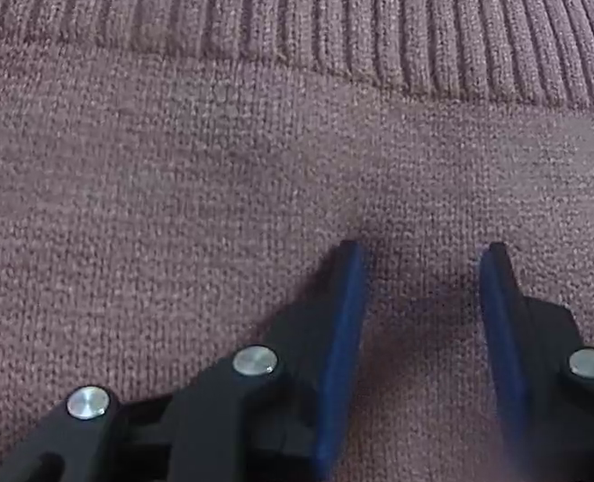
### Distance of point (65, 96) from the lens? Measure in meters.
0.108m

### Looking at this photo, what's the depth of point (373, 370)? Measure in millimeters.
114mm

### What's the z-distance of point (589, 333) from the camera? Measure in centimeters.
12.0cm

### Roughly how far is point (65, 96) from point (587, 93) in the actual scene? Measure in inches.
5.4in

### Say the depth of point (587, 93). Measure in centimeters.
13.7cm

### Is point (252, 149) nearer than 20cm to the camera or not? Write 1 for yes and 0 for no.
1

